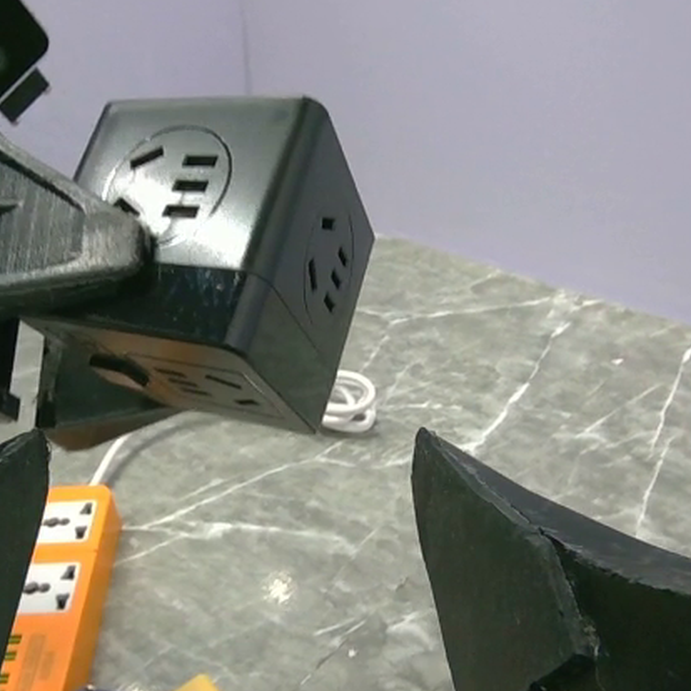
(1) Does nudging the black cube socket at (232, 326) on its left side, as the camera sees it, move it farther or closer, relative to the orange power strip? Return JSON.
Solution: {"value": "farther"}
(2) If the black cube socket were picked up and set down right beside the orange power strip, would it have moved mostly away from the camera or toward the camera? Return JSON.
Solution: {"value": "away from the camera"}
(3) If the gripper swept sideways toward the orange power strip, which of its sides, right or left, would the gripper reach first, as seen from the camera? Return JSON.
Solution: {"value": "right"}
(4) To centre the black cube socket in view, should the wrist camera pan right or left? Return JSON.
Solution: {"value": "left"}
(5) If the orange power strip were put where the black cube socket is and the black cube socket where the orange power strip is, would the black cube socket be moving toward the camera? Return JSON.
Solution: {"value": "no"}
